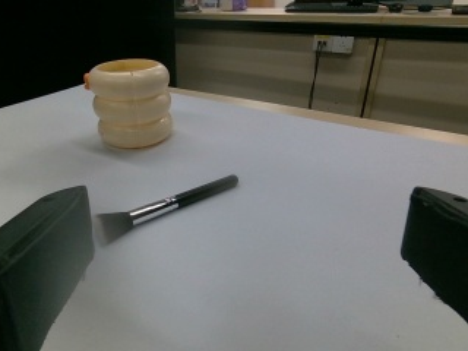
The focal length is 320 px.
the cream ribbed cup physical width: 9.8 centimeters
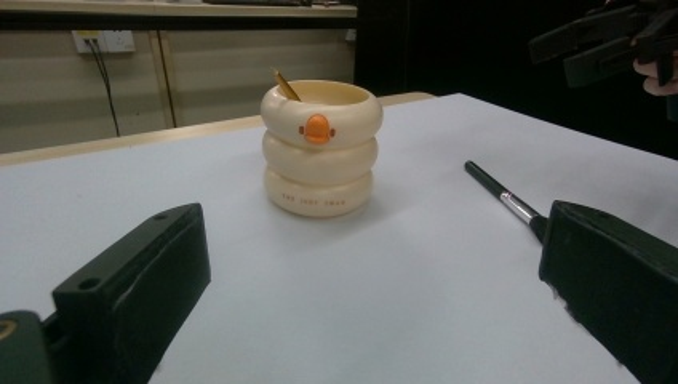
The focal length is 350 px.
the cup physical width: 9.5 centimeters
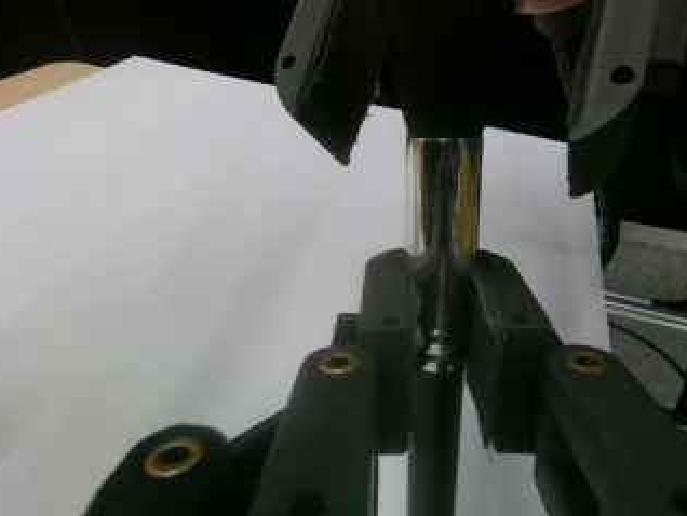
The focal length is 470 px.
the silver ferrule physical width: 1.2 centimeters
